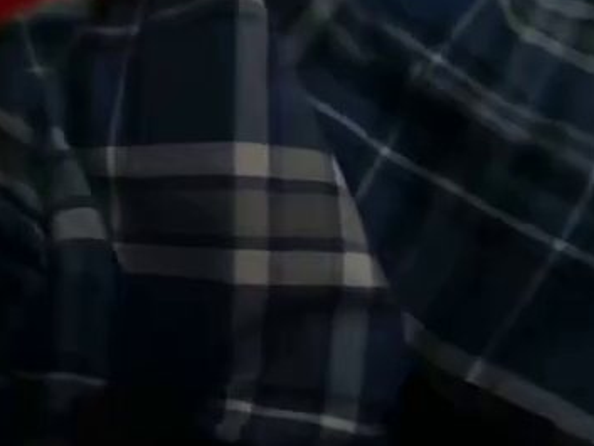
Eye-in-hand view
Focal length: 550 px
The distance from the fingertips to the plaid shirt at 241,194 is 4 cm.
